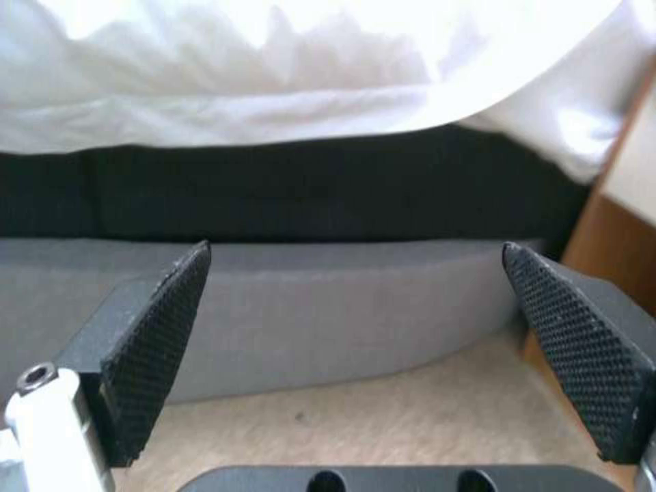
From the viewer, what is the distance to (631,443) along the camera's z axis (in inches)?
2.87

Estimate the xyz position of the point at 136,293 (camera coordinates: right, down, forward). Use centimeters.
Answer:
(-5.2, 1.0, 8.9)

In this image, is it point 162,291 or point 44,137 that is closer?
point 162,291

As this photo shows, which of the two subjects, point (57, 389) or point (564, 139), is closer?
point (57, 389)

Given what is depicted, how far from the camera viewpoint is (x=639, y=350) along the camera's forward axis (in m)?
0.072

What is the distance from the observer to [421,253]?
482 millimetres

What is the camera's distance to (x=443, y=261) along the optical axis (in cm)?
49.1

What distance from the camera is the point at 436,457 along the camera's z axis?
1.555ft

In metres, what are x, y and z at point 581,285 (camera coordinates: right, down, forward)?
(0.068, 0.008, 0.089)

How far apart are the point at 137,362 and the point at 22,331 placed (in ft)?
1.258

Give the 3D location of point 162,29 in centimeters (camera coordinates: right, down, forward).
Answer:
(-12.0, -11.7, 23.7)

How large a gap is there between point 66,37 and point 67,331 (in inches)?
9.62

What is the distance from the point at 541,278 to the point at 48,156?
1.253ft

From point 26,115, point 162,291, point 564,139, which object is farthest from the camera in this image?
point 564,139

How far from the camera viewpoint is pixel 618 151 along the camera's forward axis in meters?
0.469

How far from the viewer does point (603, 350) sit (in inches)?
3.07

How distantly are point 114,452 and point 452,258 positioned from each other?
483mm

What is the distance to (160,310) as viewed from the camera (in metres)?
0.088

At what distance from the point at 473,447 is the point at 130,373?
1.746 feet

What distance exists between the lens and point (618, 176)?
470 mm

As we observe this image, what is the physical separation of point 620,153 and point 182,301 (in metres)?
0.597

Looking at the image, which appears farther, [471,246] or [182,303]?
[471,246]

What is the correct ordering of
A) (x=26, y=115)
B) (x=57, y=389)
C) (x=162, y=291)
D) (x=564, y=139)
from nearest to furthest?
(x=57, y=389) < (x=162, y=291) < (x=26, y=115) < (x=564, y=139)
